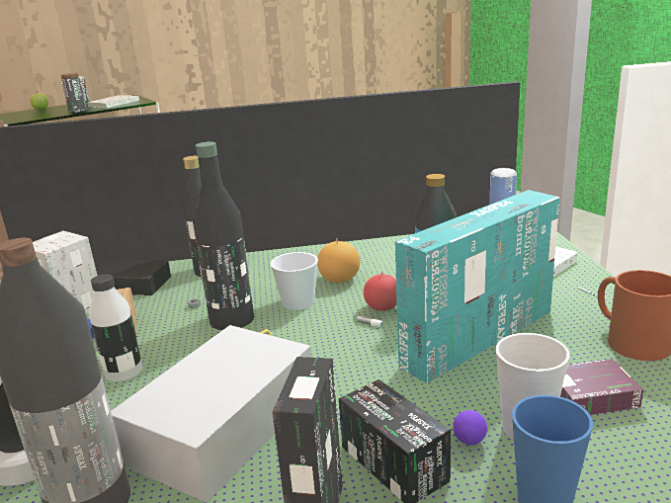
How much distance separates the camera from the spot at pixel (x=507, y=275) (meters)?
Answer:
0.915 m
Looking at this photo, what's the depth of the cup at (x=546, y=460) (meters)?
Answer:
0.588 m
Checking: how far is the mug at (x=642, y=314) from my camera right now (meters)?
Answer:
0.856 m
Can you tell me whether the bottle at (x=114, y=331) or the spot at pixel (x=61, y=478) is closer to the camera?
Answer:
The spot at pixel (x=61, y=478)
Let me check the distance from the bottle at (x=114, y=331) to the spot at pixel (x=278, y=170). In meters, please.
Answer:
0.681 m
the box at (x=473, y=282) vs the spot at pixel (x=539, y=450), which is further away
Answer:
The box at (x=473, y=282)
